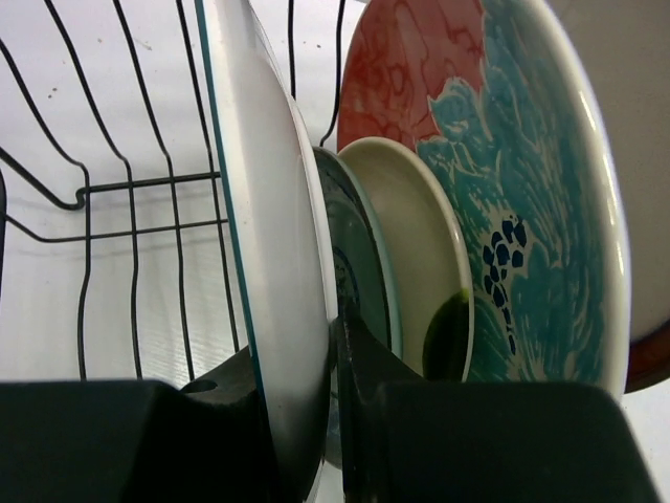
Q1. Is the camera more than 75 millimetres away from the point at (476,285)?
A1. Yep.

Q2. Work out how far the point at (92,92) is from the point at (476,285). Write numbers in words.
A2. Three hundred twenty-three millimetres.

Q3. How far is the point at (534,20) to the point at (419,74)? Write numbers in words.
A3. Seventy-nine millimetres.

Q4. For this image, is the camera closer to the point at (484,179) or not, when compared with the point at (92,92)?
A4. Yep.

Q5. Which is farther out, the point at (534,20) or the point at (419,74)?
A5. The point at (419,74).

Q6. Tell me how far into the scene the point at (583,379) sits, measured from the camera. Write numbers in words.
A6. Ninety-three millimetres.

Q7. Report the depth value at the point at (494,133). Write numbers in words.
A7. One hundred twenty-nine millimetres.

